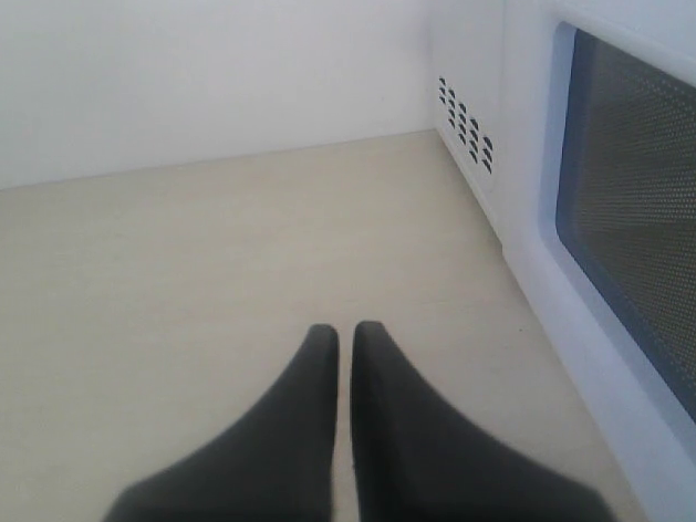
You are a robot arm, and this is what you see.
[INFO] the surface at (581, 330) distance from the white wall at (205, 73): 45.0 cm.
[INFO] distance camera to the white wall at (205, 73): 56.6 cm.
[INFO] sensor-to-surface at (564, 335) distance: 32.3 cm.
